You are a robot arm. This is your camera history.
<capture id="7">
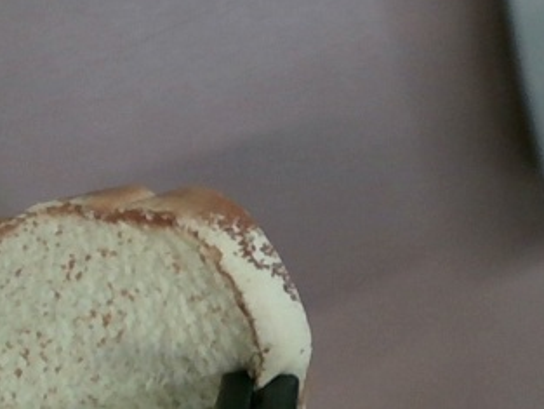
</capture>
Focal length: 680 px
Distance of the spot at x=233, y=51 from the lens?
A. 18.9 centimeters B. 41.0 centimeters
B. 41.0 centimeters
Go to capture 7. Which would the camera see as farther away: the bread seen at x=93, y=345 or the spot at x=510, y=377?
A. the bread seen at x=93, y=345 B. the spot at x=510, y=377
B. the spot at x=510, y=377
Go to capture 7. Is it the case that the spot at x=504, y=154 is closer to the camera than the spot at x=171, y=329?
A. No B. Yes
A. No
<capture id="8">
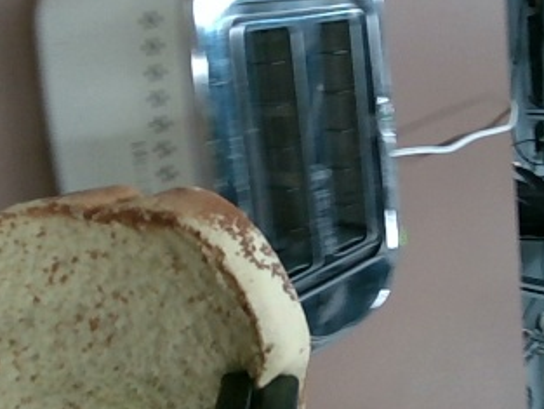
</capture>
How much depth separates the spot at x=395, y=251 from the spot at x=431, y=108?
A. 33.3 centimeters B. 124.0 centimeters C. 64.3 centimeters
A. 33.3 centimeters
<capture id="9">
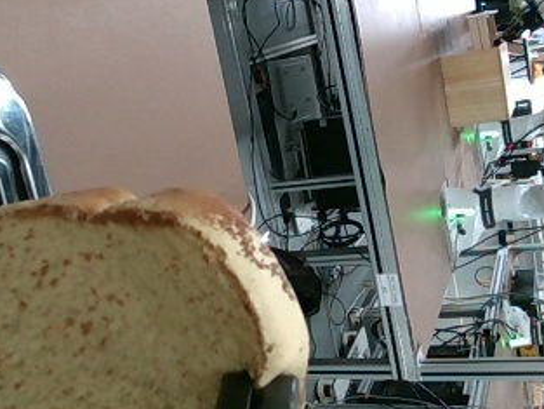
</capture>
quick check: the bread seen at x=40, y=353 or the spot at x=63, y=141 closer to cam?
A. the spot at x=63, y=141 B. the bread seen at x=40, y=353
B. the bread seen at x=40, y=353
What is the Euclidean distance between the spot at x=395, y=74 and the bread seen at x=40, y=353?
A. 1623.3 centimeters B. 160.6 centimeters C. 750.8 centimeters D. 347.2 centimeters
B. 160.6 centimeters
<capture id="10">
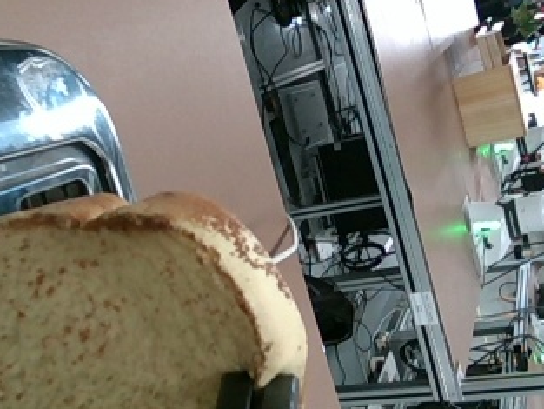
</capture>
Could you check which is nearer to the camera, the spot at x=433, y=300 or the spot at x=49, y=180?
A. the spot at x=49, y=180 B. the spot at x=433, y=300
A. the spot at x=49, y=180
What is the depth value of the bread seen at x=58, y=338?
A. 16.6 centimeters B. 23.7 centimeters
A. 16.6 centimeters
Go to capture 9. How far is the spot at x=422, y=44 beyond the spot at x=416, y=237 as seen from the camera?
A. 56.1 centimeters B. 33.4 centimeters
B. 33.4 centimeters
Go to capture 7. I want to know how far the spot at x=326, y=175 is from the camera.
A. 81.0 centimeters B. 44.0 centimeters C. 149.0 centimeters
B. 44.0 centimeters
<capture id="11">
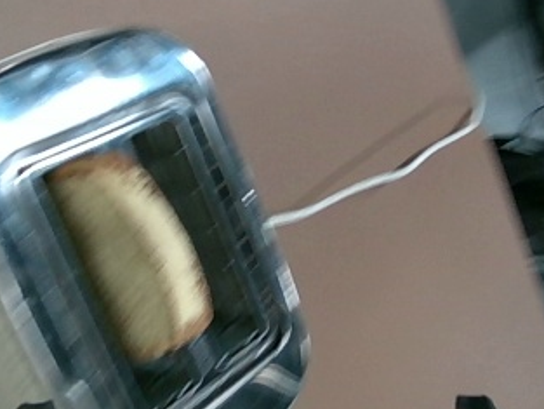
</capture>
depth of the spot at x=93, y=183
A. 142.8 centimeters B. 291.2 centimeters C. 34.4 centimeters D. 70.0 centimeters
C. 34.4 centimeters
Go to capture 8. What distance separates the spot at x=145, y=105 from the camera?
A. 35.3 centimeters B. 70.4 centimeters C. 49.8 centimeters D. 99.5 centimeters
A. 35.3 centimeters
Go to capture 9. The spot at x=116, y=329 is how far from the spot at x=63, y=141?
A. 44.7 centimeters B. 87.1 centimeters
A. 44.7 centimeters
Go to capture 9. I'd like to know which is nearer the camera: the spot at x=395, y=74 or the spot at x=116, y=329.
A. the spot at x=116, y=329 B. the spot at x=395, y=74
A. the spot at x=116, y=329
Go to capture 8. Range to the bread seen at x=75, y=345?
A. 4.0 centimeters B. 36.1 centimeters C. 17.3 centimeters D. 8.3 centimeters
C. 17.3 centimeters
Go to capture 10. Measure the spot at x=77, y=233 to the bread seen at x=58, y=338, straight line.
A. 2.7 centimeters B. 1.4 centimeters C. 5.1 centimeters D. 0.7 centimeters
A. 2.7 centimeters
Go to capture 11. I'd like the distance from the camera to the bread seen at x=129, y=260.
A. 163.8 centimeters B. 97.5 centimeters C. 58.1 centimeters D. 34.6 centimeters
D. 34.6 centimeters
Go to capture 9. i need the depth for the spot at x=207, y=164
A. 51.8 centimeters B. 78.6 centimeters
B. 78.6 centimeters
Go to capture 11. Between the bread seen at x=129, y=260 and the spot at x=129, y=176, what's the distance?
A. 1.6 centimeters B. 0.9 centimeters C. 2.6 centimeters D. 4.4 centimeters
D. 4.4 centimeters
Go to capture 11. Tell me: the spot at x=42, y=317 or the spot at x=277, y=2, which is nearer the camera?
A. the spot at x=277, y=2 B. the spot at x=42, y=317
B. the spot at x=42, y=317
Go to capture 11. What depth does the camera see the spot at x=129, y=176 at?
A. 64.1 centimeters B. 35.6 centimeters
B. 35.6 centimeters
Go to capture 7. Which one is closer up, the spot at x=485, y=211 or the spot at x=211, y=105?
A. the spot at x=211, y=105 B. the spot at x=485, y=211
A. the spot at x=211, y=105
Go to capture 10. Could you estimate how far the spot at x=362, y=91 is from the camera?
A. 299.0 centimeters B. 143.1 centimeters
B. 143.1 centimeters
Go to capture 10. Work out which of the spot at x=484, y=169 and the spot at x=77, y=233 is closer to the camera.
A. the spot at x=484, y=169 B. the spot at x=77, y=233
B. the spot at x=77, y=233
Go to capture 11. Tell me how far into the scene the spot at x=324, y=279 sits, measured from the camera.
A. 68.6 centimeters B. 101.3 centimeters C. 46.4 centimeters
A. 68.6 centimeters
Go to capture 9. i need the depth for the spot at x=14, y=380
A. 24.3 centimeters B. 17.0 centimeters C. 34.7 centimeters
B. 17.0 centimeters
